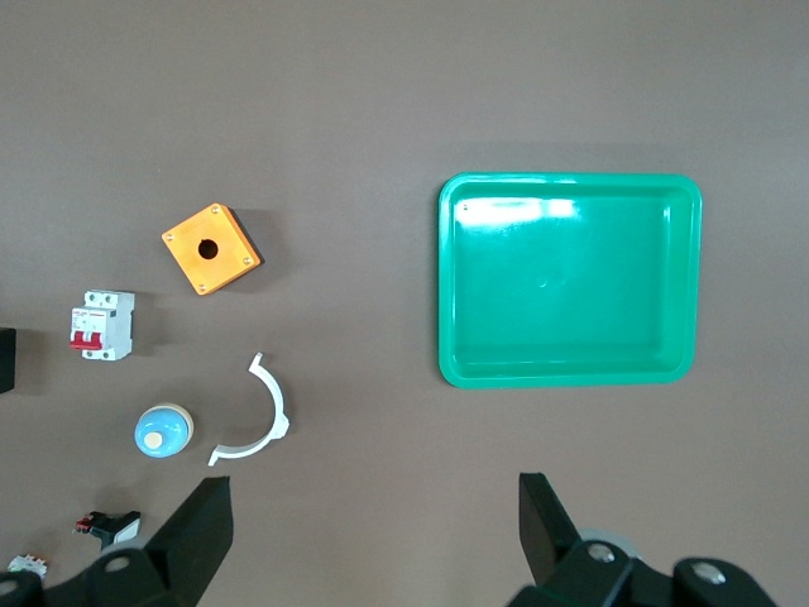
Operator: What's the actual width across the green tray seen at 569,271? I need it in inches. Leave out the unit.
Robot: 13.0
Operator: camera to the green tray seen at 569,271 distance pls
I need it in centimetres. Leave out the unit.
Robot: 63.1
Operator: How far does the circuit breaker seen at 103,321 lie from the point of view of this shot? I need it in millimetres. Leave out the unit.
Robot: 531
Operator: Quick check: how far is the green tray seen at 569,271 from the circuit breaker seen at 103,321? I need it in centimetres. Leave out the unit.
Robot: 55.5
